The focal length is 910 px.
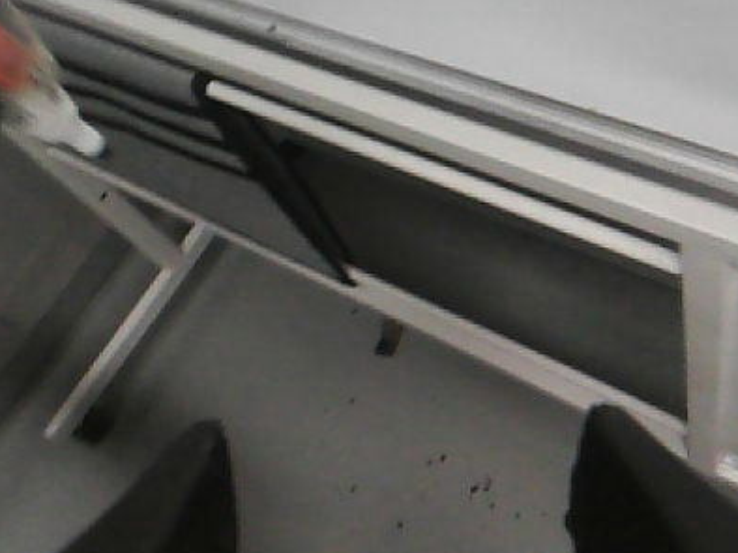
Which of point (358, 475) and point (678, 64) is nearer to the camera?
point (678, 64)

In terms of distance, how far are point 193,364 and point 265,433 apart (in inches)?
6.30

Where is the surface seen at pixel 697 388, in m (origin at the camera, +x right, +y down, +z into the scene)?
(0.186, 0.064, 0.518)

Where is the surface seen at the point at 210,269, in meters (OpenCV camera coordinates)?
(-0.239, -0.012, 1.400)

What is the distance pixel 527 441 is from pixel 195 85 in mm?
753

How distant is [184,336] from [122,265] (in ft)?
0.501

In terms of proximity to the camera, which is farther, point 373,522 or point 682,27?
point 373,522

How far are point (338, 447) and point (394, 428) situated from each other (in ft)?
0.262

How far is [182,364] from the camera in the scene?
1.352m

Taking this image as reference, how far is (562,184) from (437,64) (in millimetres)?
75

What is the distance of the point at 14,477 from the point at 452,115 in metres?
1.143

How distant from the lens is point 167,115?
0.613 metres

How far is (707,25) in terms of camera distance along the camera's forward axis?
0.255 m

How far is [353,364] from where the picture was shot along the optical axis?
1275 millimetres

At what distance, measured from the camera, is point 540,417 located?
3.817 feet

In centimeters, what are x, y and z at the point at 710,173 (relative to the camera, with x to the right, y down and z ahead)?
(11.8, -3.6, 31.3)

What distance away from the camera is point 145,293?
1351 millimetres

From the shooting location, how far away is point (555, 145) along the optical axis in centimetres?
38.0

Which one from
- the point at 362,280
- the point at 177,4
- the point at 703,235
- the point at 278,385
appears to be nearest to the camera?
the point at 703,235

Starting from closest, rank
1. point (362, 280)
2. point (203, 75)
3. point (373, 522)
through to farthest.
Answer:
1. point (203, 75)
2. point (362, 280)
3. point (373, 522)

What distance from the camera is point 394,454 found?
120.5cm

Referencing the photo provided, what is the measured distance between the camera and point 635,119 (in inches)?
12.40

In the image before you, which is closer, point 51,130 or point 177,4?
point 51,130
